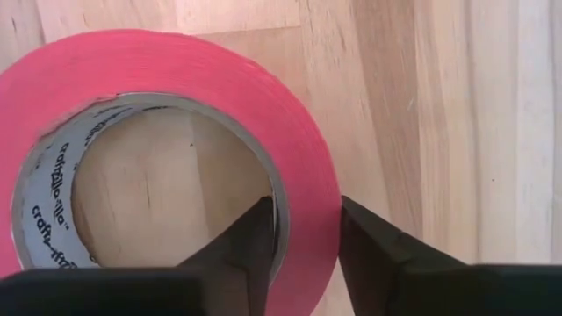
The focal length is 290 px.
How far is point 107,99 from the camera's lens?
0.276ft

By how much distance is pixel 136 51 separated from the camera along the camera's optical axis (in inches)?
3.24

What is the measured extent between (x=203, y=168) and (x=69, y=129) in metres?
0.045

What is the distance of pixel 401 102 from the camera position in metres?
0.119

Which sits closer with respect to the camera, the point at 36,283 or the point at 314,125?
the point at 36,283

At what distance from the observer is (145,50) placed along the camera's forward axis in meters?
0.083

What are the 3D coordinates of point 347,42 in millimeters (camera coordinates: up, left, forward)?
(47, -28, 114)

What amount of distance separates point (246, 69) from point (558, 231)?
0.164 metres

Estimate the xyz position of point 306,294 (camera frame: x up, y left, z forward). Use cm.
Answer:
(-4.6, -0.9, 9.7)

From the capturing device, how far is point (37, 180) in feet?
0.293

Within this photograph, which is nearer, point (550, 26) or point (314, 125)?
point (314, 125)

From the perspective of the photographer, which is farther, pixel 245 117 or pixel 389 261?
pixel 245 117

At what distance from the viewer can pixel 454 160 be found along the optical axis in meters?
0.125

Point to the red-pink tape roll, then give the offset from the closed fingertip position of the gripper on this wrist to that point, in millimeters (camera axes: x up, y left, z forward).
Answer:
(262, 114), offset (32, 15, -22)

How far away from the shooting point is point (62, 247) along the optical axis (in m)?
0.099

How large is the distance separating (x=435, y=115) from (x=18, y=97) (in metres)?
0.147

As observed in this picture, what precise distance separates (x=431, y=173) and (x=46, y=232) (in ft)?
0.489

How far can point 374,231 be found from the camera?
75 mm
